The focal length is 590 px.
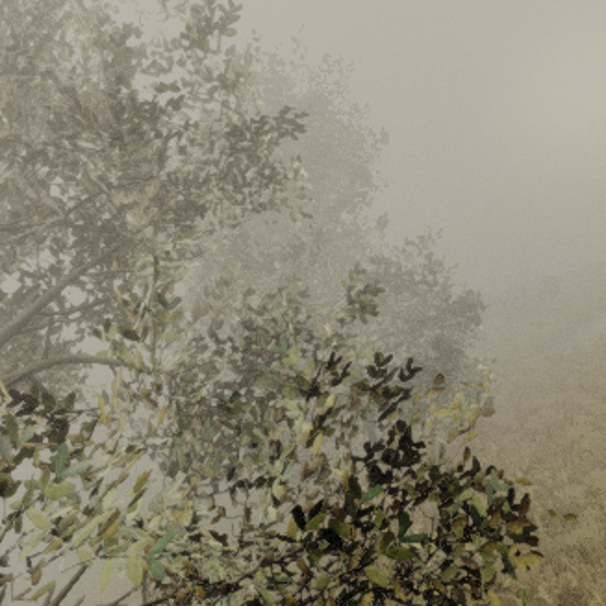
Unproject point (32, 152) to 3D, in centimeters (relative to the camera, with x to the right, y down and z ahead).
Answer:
(-326, -185, 689)

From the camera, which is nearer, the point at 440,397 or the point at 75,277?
the point at 75,277

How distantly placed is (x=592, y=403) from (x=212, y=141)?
1340 centimetres

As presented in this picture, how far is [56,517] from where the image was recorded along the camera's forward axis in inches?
184

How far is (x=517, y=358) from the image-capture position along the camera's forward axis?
30.1 m

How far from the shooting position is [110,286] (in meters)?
8.55

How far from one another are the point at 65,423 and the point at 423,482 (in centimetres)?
306

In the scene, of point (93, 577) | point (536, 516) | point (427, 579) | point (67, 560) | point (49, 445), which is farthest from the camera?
point (67, 560)

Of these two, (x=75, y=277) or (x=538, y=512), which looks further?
(x=538, y=512)

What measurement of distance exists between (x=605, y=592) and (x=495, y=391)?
15.9m

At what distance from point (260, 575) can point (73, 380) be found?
692 centimetres

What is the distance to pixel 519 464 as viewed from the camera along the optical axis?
1470 centimetres

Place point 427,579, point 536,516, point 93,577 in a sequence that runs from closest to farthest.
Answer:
point 427,579, point 536,516, point 93,577

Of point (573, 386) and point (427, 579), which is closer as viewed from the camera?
point (427, 579)

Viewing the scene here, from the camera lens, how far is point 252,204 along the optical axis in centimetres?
814

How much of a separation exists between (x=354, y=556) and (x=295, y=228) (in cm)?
2180

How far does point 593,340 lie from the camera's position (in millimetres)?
27345

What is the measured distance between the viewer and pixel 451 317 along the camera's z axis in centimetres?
1977

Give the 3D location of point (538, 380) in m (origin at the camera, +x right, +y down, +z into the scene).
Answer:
(9.19, 2.76, 24.12)

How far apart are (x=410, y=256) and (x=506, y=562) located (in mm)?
14836

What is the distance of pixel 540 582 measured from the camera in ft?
31.5

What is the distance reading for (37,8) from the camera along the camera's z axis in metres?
7.86
